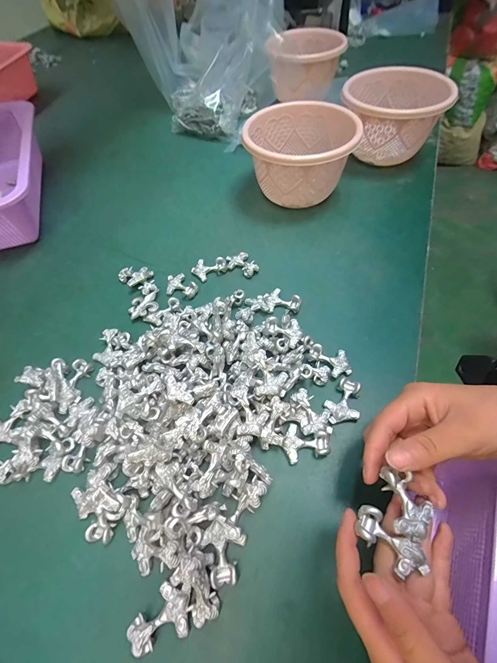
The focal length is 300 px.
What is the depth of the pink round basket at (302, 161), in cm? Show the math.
Edge pixels: (241, 132), (363, 132)
Physical size ~ 16.8 cm
Size in the image = 363 - 241 = 122 px
Depth = focal length * physical size / size in the image = 300 * 16.8 / 122 = 41.3 cm
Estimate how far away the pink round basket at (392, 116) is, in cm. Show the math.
Edge pixels: (341, 98), (457, 98)
Physical size ~ 18.2 cm
Size in the image = 457 - 341 = 116 px
Depth = focal length * physical size / size in the image = 300 * 18.2 / 116 = 47.1 cm
